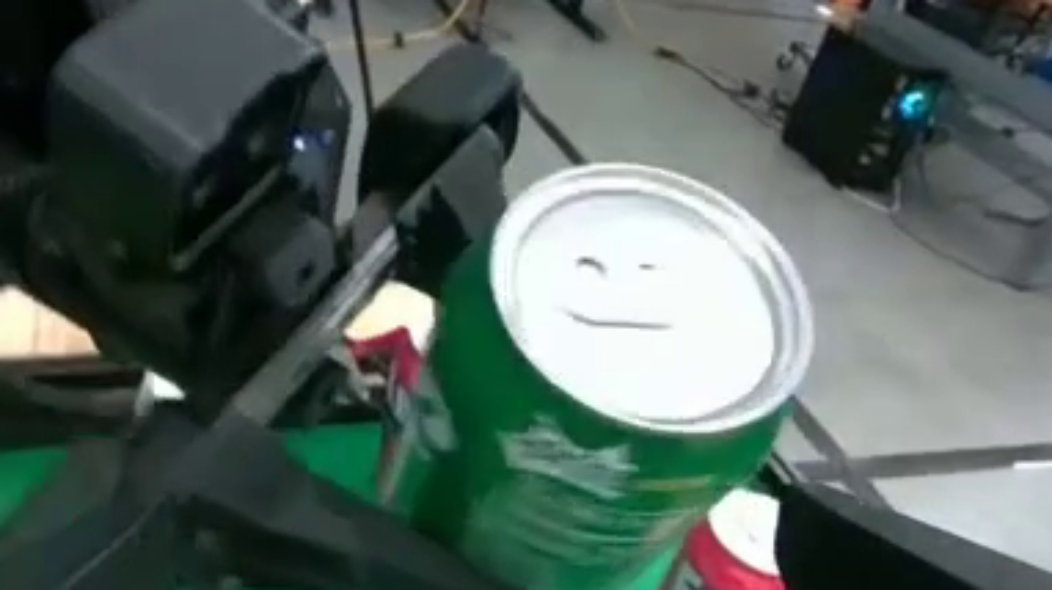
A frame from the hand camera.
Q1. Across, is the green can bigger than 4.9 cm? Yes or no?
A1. Yes

